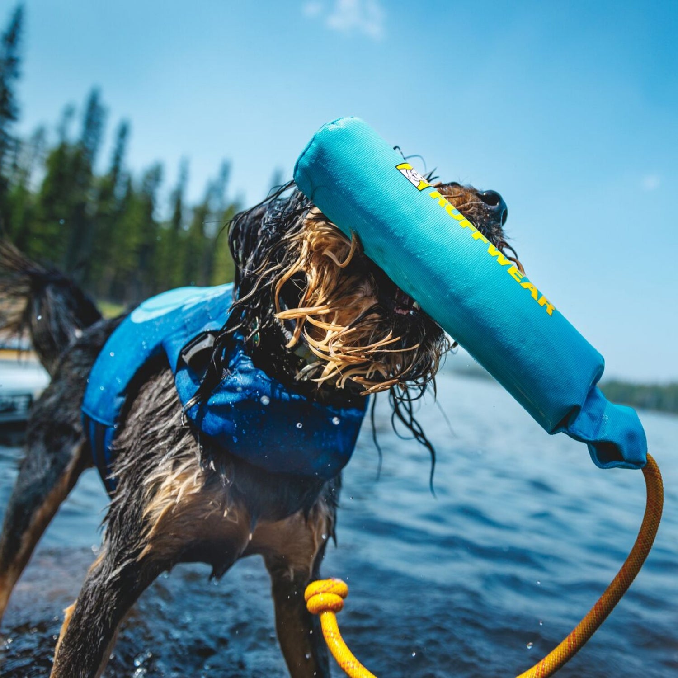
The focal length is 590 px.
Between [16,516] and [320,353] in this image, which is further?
[16,516]

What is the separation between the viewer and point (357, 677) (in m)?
2.12

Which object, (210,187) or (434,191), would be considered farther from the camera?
(210,187)

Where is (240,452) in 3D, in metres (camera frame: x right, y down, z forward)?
(-0.43, 0.49, 2.55)

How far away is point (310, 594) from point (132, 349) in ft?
5.39

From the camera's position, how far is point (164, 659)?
12.8 ft

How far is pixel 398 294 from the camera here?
2.17 metres

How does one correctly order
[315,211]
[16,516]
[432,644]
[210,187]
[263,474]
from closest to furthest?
[315,211], [263,474], [16,516], [432,644], [210,187]

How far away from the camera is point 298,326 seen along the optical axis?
2.19 meters

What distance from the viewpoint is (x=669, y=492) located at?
10.9 meters

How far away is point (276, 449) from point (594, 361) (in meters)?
1.30

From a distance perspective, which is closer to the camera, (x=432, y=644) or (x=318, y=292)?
(x=318, y=292)

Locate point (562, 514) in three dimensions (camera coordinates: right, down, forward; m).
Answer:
(3.11, 2.44, 8.20)

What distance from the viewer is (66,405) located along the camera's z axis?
382 centimetres

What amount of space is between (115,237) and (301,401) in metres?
60.8

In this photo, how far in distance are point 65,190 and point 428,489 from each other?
48.7m

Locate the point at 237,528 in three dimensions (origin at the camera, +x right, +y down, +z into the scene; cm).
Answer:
(-48, 89, 277)

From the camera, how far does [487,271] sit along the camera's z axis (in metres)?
1.90

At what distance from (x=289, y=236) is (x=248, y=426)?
2.67ft

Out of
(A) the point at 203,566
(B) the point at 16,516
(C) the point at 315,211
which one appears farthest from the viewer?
(A) the point at 203,566

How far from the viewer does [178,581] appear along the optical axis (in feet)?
16.9

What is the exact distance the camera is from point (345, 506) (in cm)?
737

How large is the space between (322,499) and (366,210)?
1.71 m
